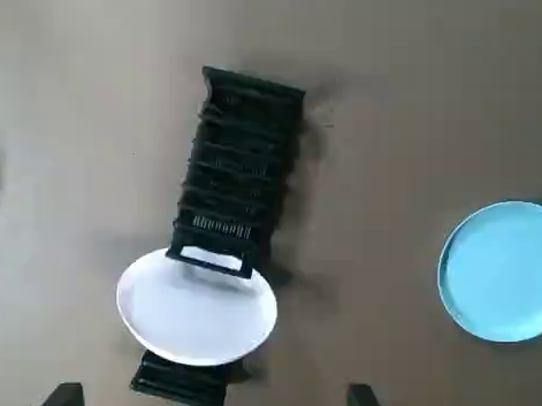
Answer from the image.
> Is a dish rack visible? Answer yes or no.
Yes
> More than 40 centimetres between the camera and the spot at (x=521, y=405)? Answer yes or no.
Yes
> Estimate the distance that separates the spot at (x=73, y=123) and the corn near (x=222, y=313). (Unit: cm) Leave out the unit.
Corn not found
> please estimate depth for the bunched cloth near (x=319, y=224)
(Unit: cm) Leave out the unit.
Not in the image
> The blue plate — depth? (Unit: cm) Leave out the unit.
59.6
